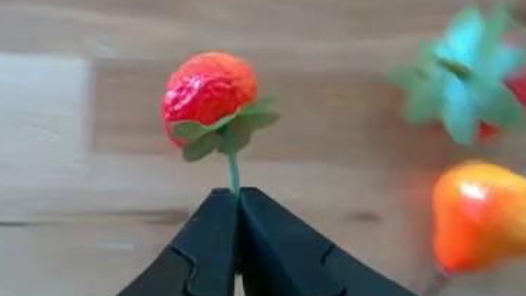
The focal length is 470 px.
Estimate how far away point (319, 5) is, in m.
0.162
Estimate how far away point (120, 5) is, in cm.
16.0
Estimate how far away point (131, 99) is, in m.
0.158
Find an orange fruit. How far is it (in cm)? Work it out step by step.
Position in the image: (496, 223)
Edges: (493, 165), (496, 264)
Apparent span = √((496 - 493)² + (264 - 165)²) = 99 px
Real span ≈ 3.0 cm
Distance from the camera = focal length · real span / apparent span = 470 · 3.0 / 99 = 14.2 cm
